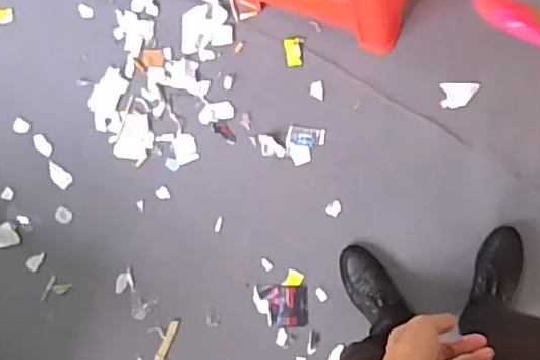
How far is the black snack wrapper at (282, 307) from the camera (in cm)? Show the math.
Edges: (258, 297), (308, 297)
Actual size ≈ 11.8 cm
Apparent size = 308 - 258 = 50 px
Focal length ≈ 610 px
Distance = focal length × actual size / apparent size = 610 × 11.8 / 50 = 144.0 cm
